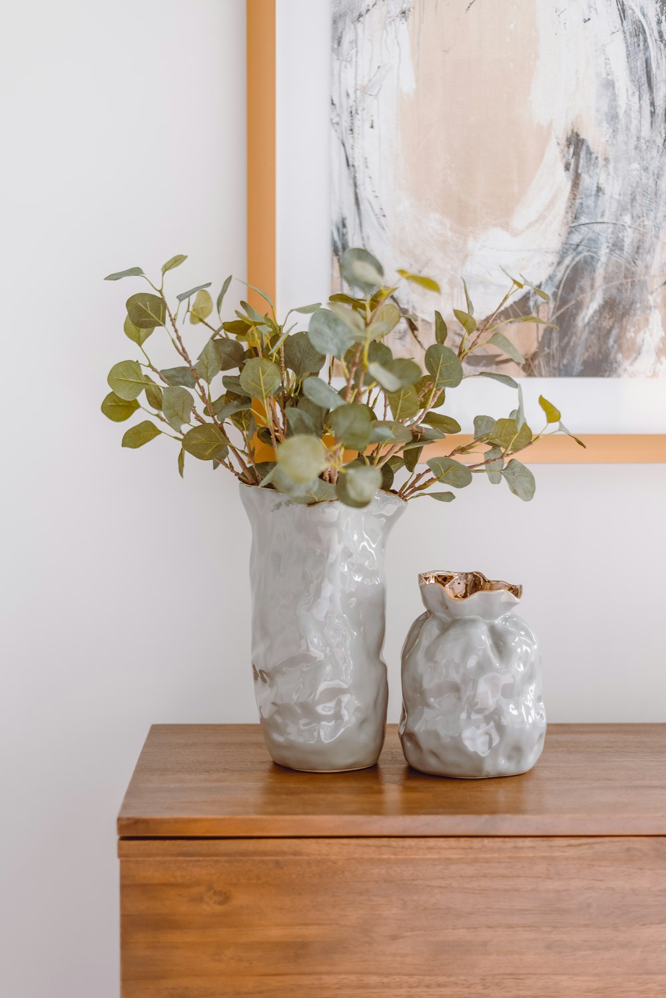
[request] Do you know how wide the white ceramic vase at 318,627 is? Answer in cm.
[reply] About 13.3 cm
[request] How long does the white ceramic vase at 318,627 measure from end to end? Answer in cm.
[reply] About 26.8 cm
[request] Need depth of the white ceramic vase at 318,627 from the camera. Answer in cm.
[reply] About 119.0 cm
